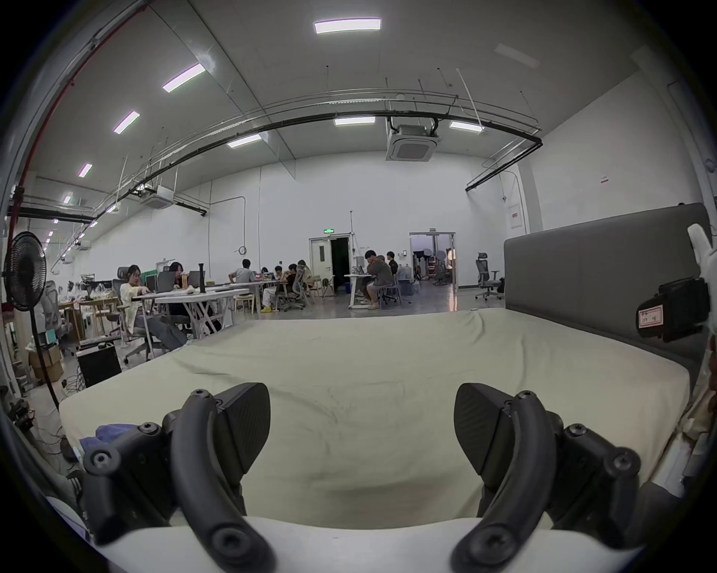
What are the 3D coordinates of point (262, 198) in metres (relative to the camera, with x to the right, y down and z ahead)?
(-3.619, -3.354, 7.053)

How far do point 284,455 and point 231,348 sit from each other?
0.72 meters

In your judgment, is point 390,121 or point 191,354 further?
point 390,121

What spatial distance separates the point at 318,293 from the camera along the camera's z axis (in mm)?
6617

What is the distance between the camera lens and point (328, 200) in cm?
705.6

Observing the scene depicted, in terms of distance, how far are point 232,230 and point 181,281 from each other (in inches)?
241.09

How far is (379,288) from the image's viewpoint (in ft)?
14.32

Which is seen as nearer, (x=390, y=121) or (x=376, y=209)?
(x=390, y=121)

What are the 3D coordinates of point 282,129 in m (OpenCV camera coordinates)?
(-2.324, -4.784, 5.028)

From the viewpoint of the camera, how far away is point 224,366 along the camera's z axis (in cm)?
65.3

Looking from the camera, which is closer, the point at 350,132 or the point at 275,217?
the point at 350,132

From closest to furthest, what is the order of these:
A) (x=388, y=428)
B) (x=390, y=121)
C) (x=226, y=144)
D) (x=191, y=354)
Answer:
1. (x=388, y=428)
2. (x=191, y=354)
3. (x=390, y=121)
4. (x=226, y=144)

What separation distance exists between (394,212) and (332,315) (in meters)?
4.66

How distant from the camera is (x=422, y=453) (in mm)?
285

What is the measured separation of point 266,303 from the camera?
4819mm

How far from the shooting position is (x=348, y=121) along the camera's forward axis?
16.066ft

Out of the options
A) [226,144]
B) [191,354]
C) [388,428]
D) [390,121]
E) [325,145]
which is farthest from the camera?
[325,145]

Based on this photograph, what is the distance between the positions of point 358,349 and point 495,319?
32.23 inches

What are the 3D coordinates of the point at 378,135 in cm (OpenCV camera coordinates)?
(66.4, -502.5, 589.6)

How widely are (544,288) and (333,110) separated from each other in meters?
6.02

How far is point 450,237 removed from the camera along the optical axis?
7.20m

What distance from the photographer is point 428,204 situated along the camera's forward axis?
23.009 ft

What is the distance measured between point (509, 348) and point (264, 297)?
5033 millimetres
